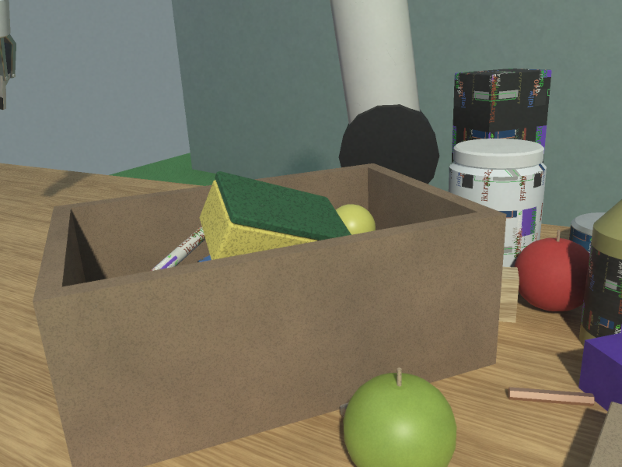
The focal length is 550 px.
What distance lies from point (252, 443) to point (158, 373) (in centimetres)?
7.9

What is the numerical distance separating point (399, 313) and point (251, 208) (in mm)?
122

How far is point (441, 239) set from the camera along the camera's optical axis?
14.43 inches

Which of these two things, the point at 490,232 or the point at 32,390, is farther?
the point at 32,390

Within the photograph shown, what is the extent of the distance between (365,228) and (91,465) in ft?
0.812

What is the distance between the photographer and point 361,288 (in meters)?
0.355

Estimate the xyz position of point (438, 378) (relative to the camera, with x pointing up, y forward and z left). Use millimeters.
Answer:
(-106, 403, -93)

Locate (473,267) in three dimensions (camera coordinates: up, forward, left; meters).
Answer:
(-0.024, 0.384, -0.114)

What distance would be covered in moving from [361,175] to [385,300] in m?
0.204

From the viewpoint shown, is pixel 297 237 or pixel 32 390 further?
pixel 32 390

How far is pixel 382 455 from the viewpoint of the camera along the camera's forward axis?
11.16 inches

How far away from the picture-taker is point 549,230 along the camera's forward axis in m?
0.693

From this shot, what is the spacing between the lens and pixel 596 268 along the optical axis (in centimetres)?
41.0

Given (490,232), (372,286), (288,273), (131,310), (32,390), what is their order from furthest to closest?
1. (32,390)
2. (490,232)
3. (372,286)
4. (288,273)
5. (131,310)

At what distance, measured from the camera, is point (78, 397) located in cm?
30.7

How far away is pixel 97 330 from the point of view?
0.300 m

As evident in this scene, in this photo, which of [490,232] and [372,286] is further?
[490,232]

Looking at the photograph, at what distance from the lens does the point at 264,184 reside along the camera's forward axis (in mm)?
391

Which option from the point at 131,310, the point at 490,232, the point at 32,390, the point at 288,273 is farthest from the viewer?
the point at 32,390

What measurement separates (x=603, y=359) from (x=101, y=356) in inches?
12.33

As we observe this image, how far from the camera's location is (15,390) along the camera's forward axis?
0.418 m

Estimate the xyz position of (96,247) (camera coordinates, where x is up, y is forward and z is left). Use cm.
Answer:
(-1.2, 47.0, 18.3)

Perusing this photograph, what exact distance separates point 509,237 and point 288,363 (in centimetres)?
26.8
